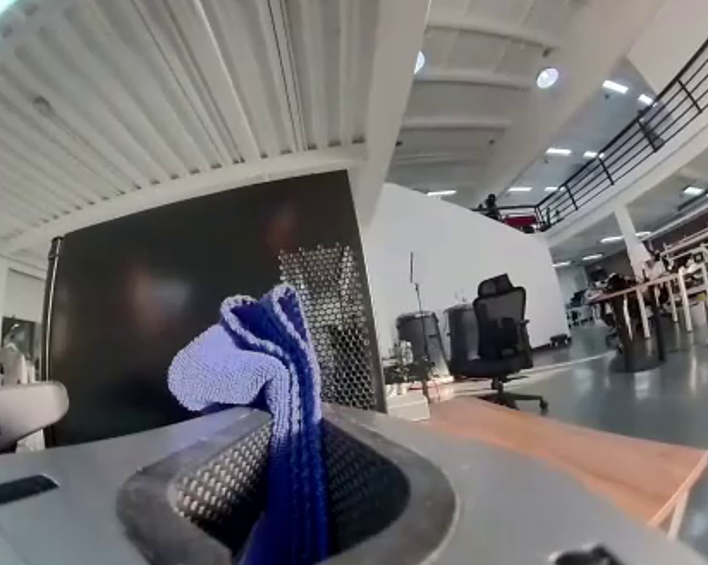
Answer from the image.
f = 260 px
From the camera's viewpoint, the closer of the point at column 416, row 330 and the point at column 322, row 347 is the point at column 322, row 347.
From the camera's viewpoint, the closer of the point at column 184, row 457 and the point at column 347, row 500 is the point at column 184, row 457.
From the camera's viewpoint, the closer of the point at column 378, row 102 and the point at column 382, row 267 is the point at column 378, row 102.
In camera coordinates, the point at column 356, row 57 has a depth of 1.5 metres.
